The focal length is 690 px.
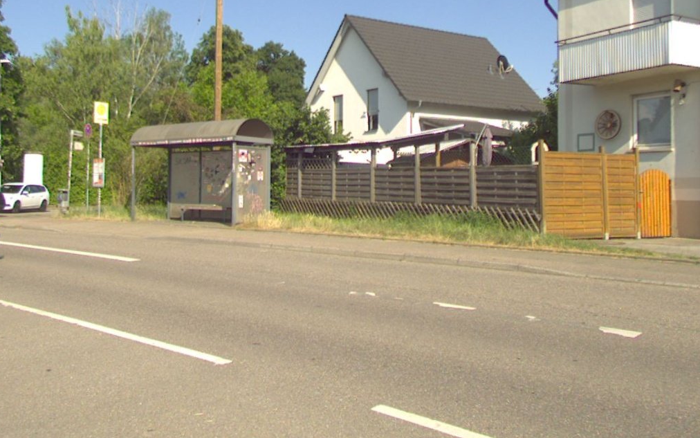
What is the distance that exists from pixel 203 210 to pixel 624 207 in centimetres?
1065

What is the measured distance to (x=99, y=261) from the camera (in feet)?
39.5

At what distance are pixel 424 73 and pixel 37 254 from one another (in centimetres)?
2636

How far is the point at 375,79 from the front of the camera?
35511mm

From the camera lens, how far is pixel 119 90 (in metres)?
57.8

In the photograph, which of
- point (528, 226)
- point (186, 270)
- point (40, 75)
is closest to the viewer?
point (186, 270)

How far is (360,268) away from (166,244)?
582 centimetres

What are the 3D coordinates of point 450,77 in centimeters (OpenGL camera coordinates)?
(535, 742, -3706)

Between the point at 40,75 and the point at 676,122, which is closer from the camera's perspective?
the point at 676,122

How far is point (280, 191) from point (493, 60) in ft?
76.2

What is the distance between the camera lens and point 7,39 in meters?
37.2

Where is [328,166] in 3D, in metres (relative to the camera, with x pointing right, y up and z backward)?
(-0.80, 1.81, -24.18)

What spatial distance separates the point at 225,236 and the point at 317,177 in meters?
5.61

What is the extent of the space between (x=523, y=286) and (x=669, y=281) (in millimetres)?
1993

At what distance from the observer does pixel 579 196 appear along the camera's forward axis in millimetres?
15044

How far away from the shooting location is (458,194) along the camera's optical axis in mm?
16409

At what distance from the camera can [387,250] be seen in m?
13.1

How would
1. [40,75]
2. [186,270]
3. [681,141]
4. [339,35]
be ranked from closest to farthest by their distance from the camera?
[186,270]
[681,141]
[339,35]
[40,75]

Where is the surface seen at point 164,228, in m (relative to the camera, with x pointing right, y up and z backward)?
(-4.91, -0.26, -18.06)

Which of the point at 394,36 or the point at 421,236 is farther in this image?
the point at 394,36

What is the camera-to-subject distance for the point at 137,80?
197ft

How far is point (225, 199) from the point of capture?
62.6 feet
